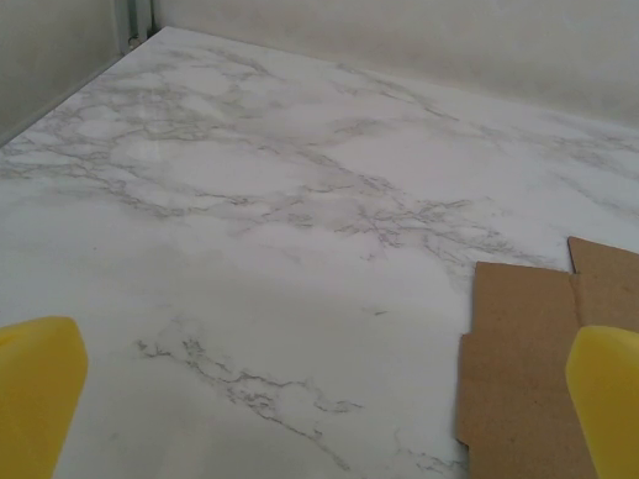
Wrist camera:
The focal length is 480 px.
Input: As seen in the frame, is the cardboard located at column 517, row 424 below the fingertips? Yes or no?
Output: Yes.
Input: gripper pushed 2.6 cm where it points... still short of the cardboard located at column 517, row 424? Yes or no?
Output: yes
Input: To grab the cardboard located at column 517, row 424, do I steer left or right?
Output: Right, I think.
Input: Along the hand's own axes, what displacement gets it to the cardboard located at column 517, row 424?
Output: The gripper should go 7.9 cm right, 10.8 cm down and 6.0 cm forward.
